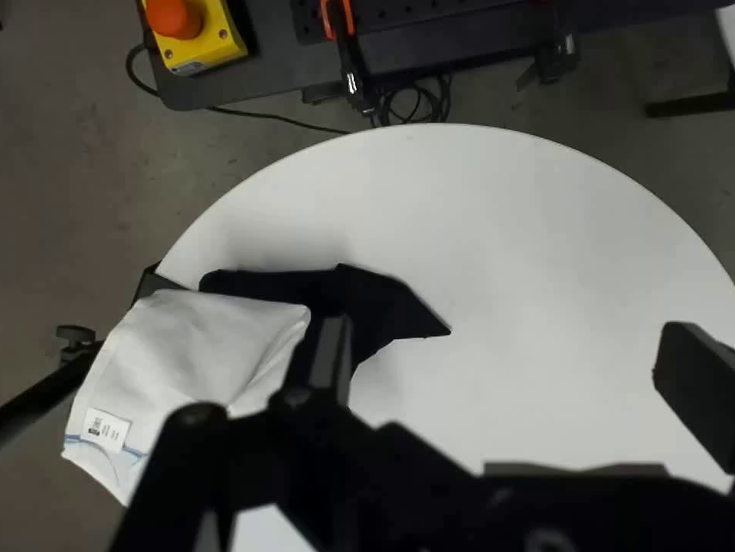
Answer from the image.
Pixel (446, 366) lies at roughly 75.3 centimetres from the camera.
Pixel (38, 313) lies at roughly 177.4 centimetres from the camera.
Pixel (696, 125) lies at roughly 128.8 centimetres from the camera.
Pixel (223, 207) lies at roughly 76.2 centimetres from the camera.
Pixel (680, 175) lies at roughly 131.1 centimetres from the camera.
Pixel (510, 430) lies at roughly 75.9 centimetres from the camera.
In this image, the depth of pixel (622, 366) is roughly 71.9 centimetres.
